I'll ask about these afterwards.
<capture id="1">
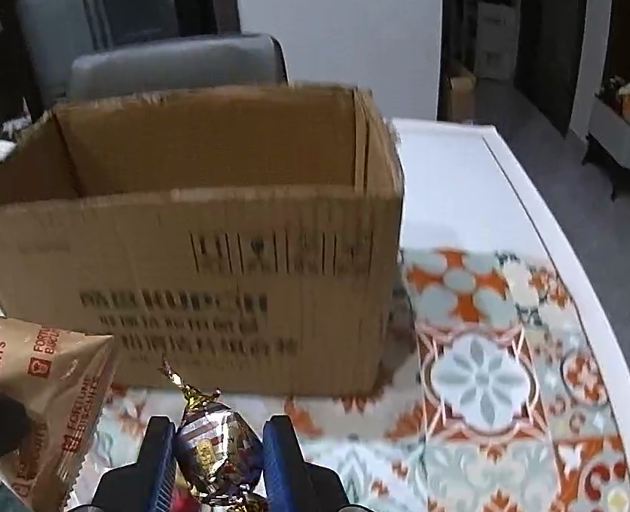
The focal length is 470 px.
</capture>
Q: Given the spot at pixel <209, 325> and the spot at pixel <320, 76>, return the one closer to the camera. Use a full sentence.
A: Comparing the spot at pixel <209, 325> with the spot at pixel <320, 76>, the nearer to the camera is the spot at pixel <209, 325>.
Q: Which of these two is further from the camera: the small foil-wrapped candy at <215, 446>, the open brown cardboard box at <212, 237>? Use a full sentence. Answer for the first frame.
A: Depth comparison of the small foil-wrapped candy at <215, 446> and the open brown cardboard box at <212, 237>: the farther is the open brown cardboard box.
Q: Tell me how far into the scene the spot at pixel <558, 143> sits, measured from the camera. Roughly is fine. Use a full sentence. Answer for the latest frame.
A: The spot at pixel <558, 143> lies at roughly 2413 millimetres from the camera.
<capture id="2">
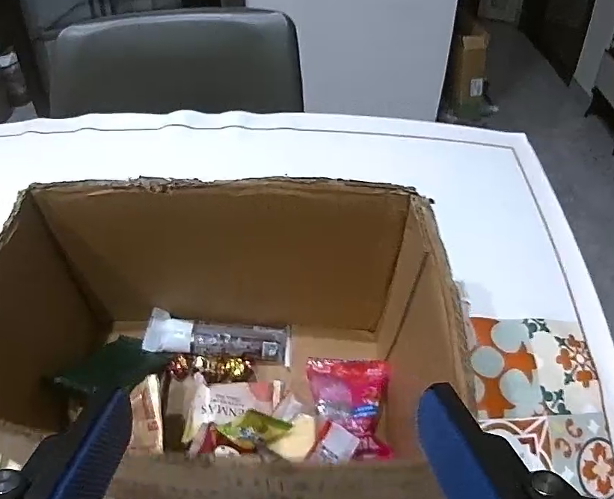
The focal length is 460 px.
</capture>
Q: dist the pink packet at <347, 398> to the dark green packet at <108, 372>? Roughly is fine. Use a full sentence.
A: The segment joining the pink packet at <347, 398> and the dark green packet at <108, 372> has a length of 158 millimetres.
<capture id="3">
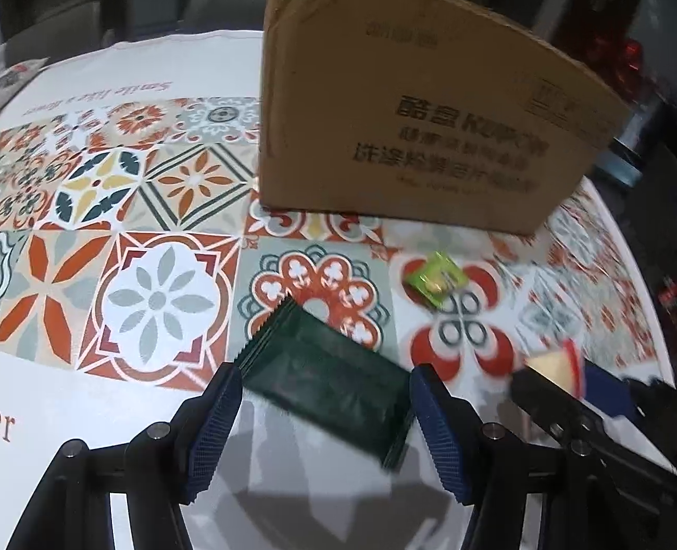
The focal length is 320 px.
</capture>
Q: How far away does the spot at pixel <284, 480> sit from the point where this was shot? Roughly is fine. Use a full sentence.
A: The spot at pixel <284, 480> appears at a camera distance of 126 millimetres.
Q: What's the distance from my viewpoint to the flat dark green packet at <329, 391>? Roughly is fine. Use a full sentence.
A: Measured from the camera, the flat dark green packet at <329, 391> is 144 millimetres away.
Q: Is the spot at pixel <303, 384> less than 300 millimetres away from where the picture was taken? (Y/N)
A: Y
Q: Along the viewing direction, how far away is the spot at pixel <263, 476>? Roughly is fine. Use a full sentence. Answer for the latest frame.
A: From the lens, the spot at pixel <263, 476> is about 126 millimetres away.
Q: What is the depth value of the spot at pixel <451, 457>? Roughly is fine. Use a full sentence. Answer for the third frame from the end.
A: Along the camera's viewing axis, the spot at pixel <451, 457> is 260 millimetres out.
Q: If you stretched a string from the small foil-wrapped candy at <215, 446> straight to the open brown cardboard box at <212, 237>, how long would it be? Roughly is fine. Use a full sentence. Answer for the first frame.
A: The distance from the small foil-wrapped candy at <215, 446> to the open brown cardboard box at <212, 237> is 118 millimetres.
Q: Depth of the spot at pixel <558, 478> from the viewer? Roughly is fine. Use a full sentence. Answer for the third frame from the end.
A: In camera coordinates, the spot at pixel <558, 478> has a depth of 244 millimetres.
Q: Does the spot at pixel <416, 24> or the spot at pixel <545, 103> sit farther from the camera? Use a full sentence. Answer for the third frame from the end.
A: Comparing the spot at pixel <416, 24> with the spot at pixel <545, 103>, the object at greater depth is the spot at pixel <545, 103>.
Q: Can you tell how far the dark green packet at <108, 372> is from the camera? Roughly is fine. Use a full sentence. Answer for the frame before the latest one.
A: The dark green packet at <108, 372> is at a depth of 275 millimetres.
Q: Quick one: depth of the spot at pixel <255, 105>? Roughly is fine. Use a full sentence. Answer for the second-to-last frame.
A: In camera coordinates, the spot at pixel <255, 105> has a depth of 597 millimetres.
